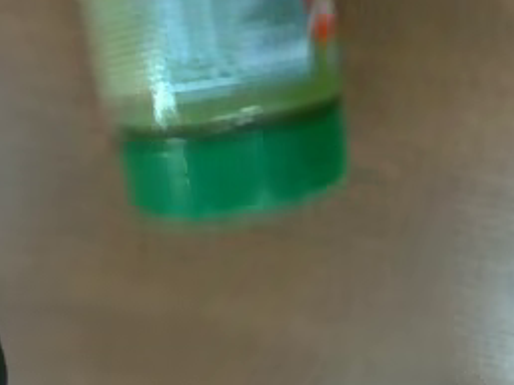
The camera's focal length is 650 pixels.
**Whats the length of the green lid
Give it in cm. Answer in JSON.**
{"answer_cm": 6.0}

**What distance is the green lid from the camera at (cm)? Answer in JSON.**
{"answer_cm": 16.5}

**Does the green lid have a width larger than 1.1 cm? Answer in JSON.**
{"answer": true}

